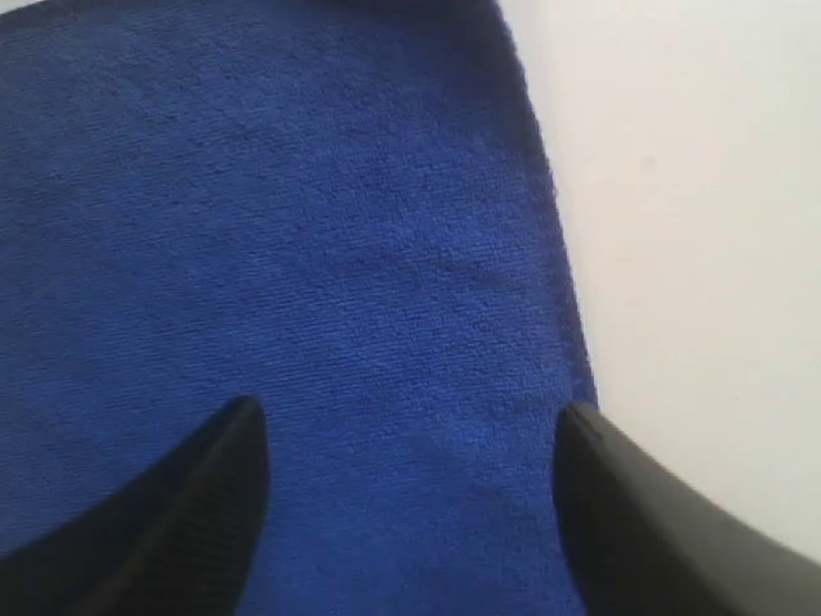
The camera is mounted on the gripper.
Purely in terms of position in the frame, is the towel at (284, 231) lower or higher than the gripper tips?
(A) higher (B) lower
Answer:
A
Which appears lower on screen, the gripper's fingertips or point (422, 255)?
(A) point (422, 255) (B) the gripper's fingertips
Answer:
B
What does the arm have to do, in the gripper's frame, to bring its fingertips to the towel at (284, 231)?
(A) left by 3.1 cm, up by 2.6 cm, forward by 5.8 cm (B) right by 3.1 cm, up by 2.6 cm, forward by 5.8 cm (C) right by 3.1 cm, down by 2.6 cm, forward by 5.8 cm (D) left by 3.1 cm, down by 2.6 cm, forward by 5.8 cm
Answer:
A
